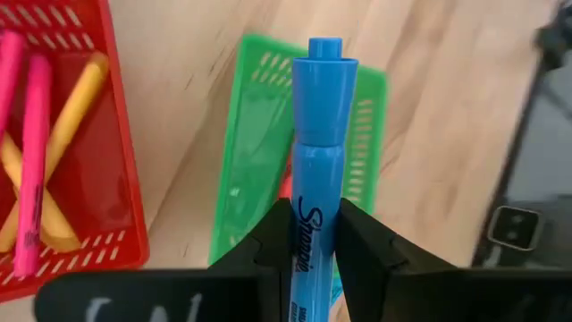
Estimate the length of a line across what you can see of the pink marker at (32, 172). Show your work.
True size ~ 12.8 cm
Endpoints: (26, 274), (40, 56)
Size in the image = sqrt((40 - 26)**2 + (274 - 56)**2) = 218 px
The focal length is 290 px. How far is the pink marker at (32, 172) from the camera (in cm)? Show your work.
Depth = focal length * true size / size in the image = 290 * 12.8 / 218 = 17.0 cm
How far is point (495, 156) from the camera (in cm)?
34.6
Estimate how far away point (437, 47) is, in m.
0.309
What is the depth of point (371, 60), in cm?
28.0
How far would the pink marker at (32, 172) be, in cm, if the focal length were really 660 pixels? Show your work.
Depth = focal length * true size / size in the image = 660 * 12.8 / 218 = 38.8 cm
